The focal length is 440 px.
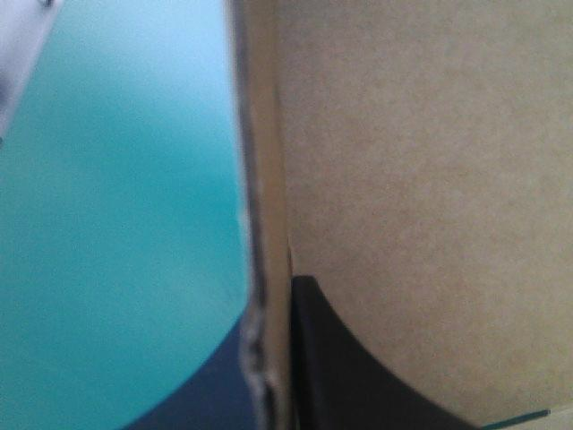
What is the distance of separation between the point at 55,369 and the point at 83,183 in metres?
0.153

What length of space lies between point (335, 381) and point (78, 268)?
34.3 cm

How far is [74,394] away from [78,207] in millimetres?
148

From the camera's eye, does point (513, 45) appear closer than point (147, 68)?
Yes

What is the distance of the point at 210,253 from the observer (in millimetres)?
313

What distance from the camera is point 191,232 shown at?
1.051 feet

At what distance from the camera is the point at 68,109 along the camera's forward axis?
1.263 ft

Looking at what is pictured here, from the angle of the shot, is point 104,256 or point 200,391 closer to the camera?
point 200,391

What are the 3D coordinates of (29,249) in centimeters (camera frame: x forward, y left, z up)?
(38.8, 22.0, -4.9)

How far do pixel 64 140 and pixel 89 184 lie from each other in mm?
51

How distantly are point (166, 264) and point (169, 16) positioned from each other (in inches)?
7.56

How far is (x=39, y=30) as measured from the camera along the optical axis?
409 millimetres

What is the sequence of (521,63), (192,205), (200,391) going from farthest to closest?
(192,205)
(521,63)
(200,391)

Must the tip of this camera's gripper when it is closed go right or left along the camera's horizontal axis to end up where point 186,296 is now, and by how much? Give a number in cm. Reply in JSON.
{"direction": "left", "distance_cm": 7.1}

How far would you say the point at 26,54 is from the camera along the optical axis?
0.413 meters

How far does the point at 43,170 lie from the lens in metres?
0.391

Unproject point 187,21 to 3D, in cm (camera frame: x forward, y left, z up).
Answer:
(34.0, 7.3, 13.1)

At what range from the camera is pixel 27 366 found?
14.84 inches

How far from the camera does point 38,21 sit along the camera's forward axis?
1.348ft

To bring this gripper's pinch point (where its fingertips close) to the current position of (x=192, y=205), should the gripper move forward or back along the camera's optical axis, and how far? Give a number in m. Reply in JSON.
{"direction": "forward", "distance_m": 0.201}

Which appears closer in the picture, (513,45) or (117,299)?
(513,45)

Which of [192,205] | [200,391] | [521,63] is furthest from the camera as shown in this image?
[192,205]

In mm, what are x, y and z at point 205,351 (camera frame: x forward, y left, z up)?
(307, 54, -110)

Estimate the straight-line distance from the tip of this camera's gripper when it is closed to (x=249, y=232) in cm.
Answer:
18.3

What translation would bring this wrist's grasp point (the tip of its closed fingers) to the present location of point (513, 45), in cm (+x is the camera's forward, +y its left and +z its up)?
(11.5, -11.9, 10.9)

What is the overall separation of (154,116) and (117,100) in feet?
0.141

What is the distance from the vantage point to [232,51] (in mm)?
319
